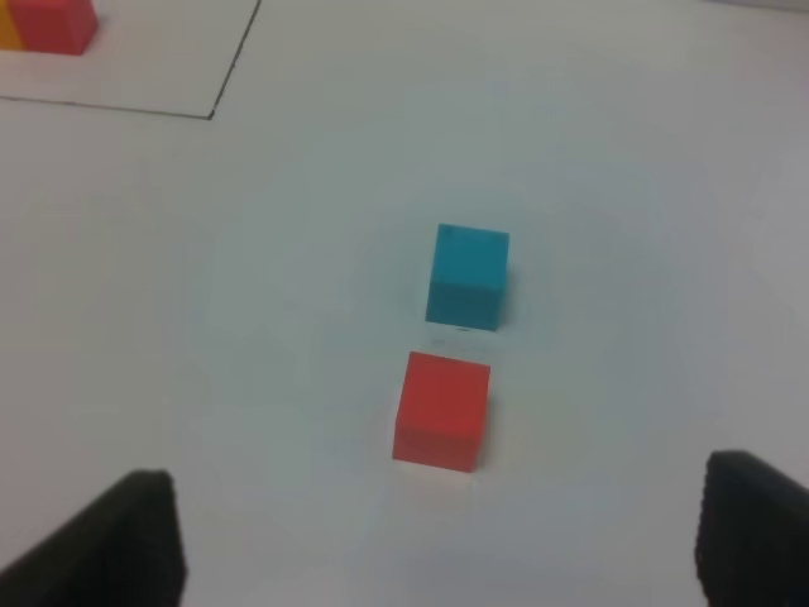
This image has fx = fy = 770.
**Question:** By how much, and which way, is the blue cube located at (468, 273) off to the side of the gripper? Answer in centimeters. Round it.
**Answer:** right by 4 cm

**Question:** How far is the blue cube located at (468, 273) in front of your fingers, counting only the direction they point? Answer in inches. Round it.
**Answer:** 11 in

